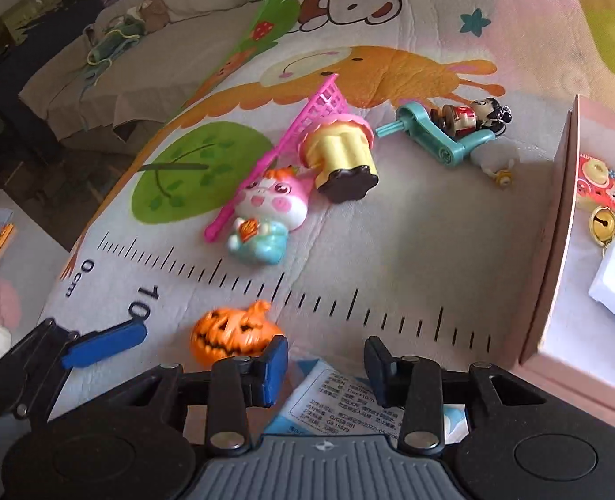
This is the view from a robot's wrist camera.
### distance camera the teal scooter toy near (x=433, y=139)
Approximately 9 inches.

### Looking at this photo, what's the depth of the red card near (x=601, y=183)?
It's about 6 inches away.

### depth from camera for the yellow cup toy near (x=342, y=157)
Roughly 8 inches from the viewpoint.

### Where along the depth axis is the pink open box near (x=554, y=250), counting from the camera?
I'd say 5 inches.

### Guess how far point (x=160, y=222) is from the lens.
It's roughly 11 inches from the lens.

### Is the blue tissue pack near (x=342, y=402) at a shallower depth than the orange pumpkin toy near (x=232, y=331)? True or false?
True.

